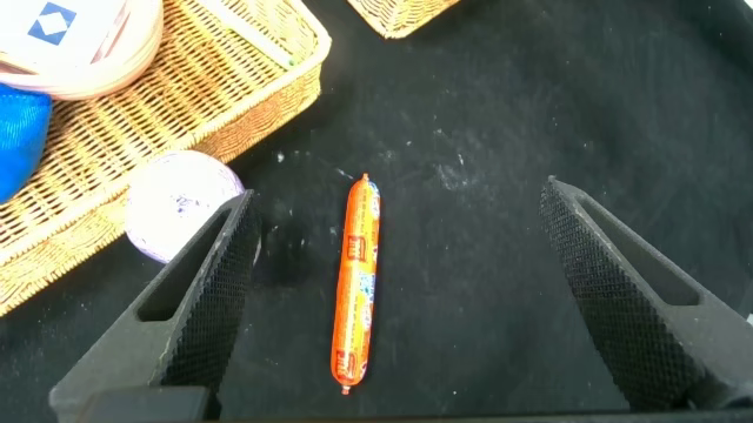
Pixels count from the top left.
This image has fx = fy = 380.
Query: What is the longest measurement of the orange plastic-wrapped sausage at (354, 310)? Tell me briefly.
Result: The span of the orange plastic-wrapped sausage at (354, 310) along its longest direction is 0.176 m.
